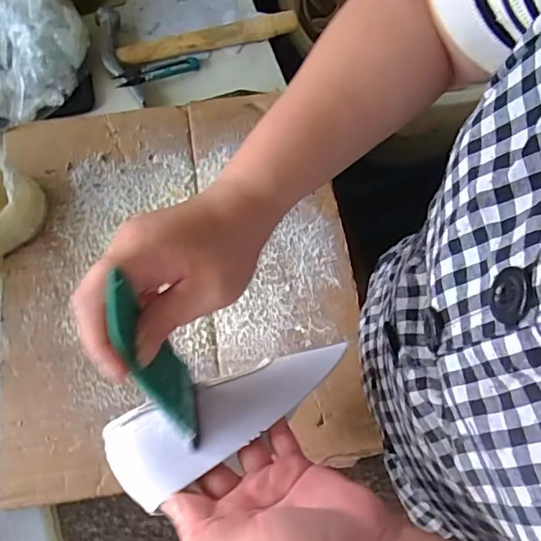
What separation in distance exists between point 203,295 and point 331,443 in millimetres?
245

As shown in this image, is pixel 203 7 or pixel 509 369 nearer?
pixel 509 369

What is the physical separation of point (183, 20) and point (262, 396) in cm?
50.5

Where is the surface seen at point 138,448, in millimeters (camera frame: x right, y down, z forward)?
(-83, 112, 326)

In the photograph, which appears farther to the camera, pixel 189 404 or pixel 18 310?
pixel 18 310

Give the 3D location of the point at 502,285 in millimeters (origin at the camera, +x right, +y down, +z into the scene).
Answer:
(97, 6, 217)

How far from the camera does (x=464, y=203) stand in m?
0.251

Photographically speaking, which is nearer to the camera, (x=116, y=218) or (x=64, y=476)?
(x=64, y=476)

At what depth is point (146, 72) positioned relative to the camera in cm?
60.1

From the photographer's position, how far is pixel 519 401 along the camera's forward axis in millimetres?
223

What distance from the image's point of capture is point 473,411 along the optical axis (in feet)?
0.796

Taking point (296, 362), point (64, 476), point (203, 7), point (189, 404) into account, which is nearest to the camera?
point (189, 404)

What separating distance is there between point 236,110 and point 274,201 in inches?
12.09

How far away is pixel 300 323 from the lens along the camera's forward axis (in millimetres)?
498

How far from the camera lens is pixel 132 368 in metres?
0.273

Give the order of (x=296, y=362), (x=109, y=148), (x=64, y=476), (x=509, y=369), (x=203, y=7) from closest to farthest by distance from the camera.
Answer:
(x=509, y=369) → (x=296, y=362) → (x=64, y=476) → (x=109, y=148) → (x=203, y=7)

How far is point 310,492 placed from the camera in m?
0.307

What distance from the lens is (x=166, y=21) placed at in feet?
2.105

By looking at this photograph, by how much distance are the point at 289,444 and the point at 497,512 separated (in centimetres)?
13.3

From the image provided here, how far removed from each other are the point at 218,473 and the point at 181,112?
404mm

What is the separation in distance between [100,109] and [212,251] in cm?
41.0

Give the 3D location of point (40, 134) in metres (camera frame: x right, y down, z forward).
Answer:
(-0.251, -0.149, 0.565)

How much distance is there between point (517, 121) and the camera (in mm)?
234
